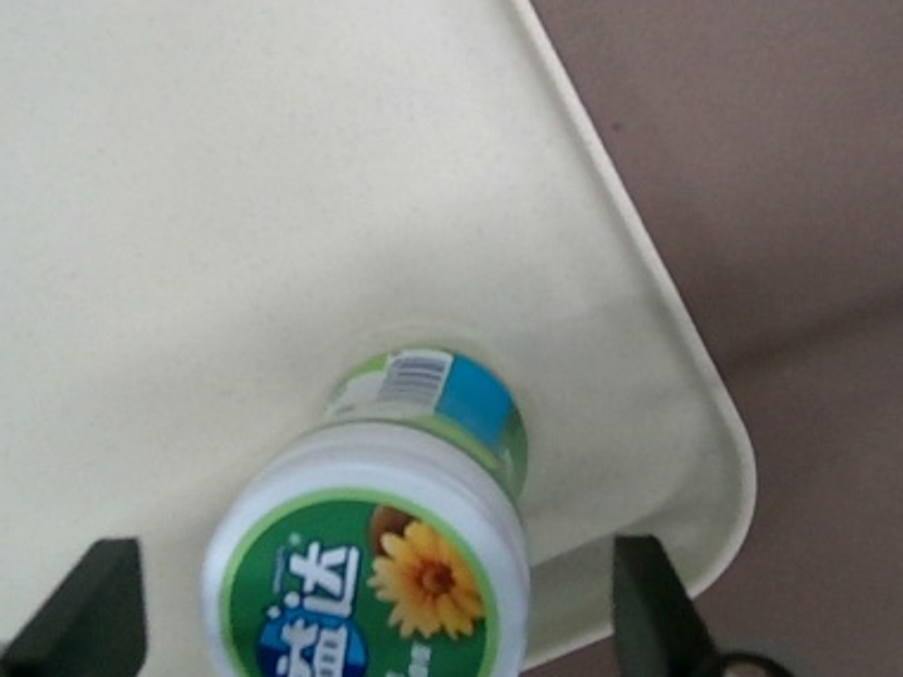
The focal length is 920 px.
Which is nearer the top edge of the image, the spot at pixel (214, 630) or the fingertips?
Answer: the fingertips
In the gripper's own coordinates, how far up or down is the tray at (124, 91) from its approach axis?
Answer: up 0.080 m
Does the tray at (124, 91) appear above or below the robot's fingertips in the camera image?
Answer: above
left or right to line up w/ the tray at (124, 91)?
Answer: left
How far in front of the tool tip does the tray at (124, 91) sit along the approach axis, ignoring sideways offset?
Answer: about 0.078 m
